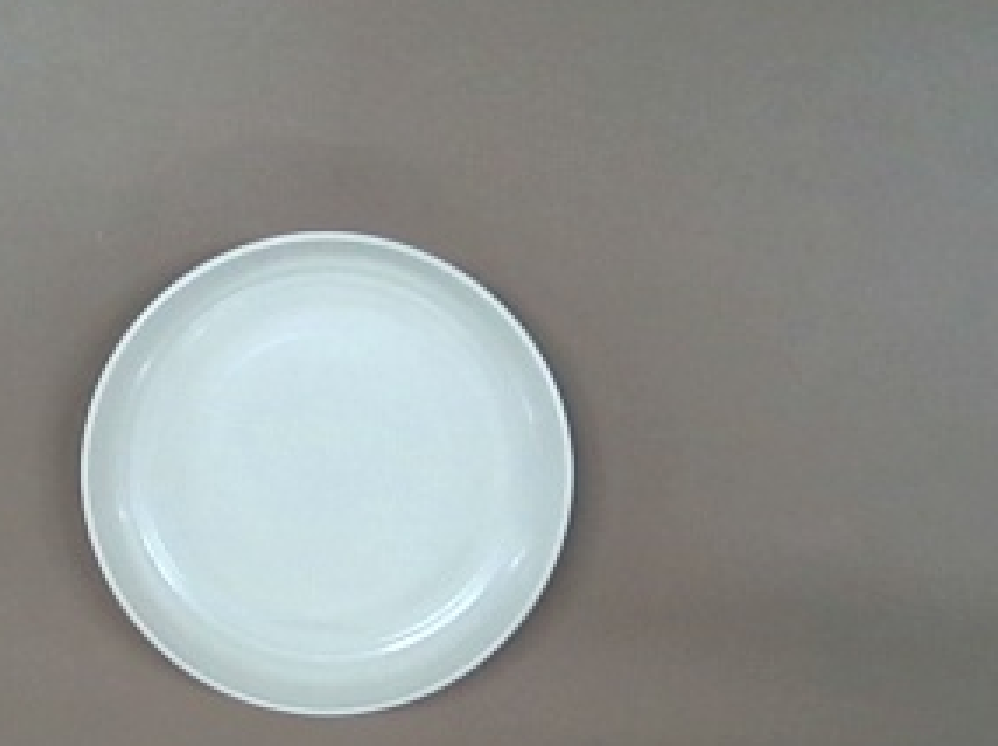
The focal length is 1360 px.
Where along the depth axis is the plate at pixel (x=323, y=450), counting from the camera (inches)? 22.2 inches
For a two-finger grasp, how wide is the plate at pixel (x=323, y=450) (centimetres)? 19.9 centimetres
